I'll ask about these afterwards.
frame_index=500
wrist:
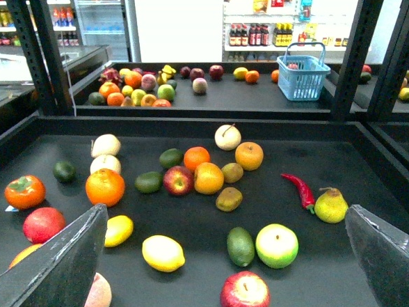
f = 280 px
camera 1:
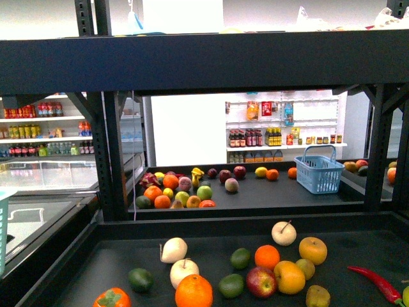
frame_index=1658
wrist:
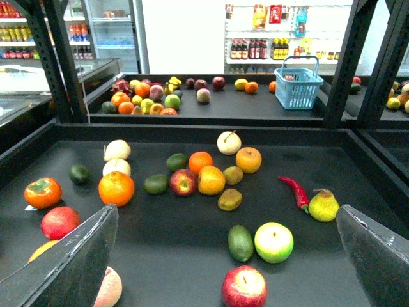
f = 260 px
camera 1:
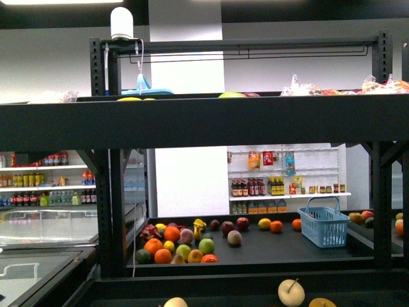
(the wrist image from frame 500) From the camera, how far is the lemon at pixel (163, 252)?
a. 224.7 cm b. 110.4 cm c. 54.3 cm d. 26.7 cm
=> c.
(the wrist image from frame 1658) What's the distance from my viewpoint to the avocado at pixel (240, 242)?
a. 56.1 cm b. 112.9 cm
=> a.
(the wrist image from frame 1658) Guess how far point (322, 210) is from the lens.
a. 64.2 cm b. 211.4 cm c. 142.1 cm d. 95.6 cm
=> a.
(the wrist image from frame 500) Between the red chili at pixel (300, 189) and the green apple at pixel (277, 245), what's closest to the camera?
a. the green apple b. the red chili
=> a.
